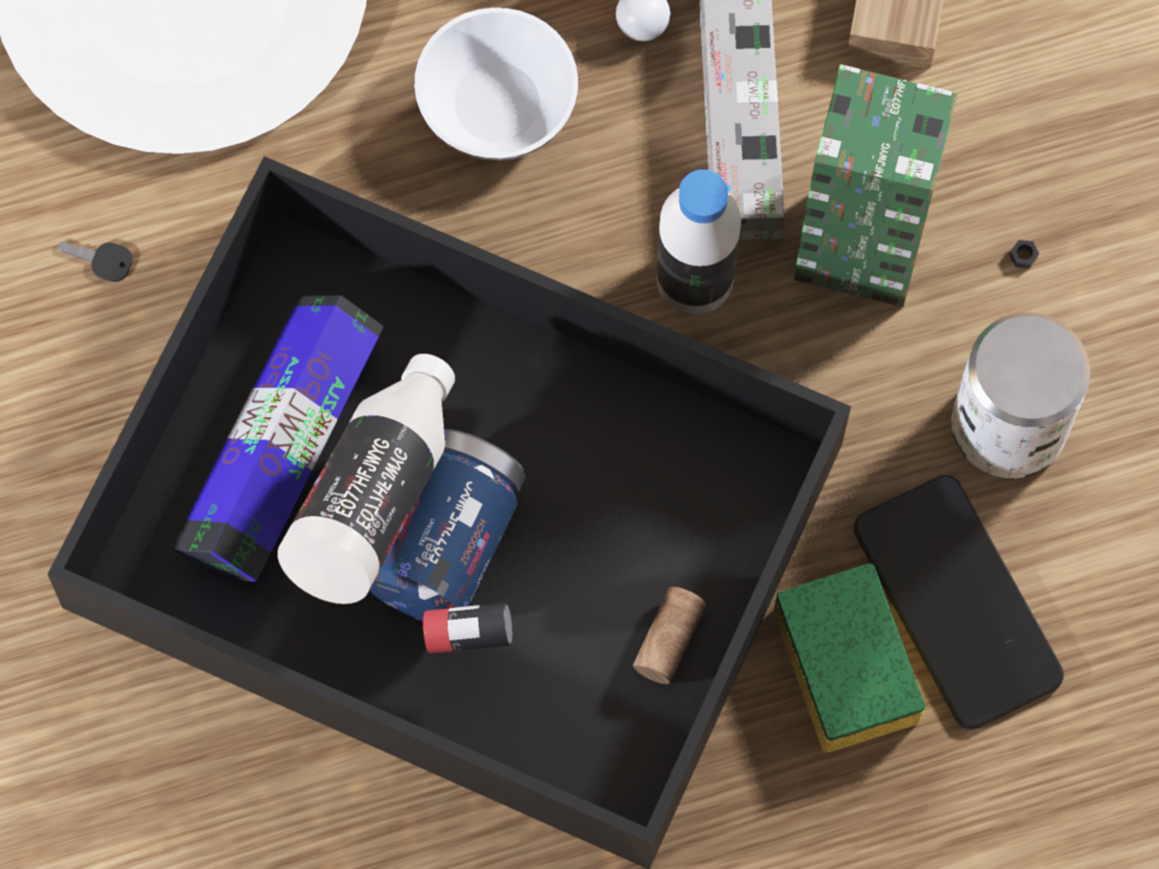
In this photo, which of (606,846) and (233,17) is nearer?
(606,846)

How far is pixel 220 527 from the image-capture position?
233.2 cm

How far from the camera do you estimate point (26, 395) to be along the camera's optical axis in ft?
7.95

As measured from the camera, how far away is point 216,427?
2413mm

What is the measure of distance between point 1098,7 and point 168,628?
2.436ft

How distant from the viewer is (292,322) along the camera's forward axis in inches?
94.68

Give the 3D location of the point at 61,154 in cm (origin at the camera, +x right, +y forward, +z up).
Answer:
(-33.5, 247.4, 18.1)

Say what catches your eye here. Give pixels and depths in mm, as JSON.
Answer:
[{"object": "phone", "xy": [958, 602], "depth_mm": 2376}, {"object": "nut", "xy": [1027, 246], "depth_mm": 2454}]

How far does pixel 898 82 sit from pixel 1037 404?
0.21 metres

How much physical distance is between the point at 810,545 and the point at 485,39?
0.40 metres

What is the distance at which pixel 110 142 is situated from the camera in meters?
2.46

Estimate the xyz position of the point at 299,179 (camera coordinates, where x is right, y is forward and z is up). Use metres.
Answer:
(-0.175, 2.390, 0.160)

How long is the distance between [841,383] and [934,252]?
0.357ft

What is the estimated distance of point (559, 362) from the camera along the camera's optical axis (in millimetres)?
2429

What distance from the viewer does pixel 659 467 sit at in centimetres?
240.7

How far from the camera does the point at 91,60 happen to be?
2.49 meters

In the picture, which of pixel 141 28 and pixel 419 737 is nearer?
pixel 419 737
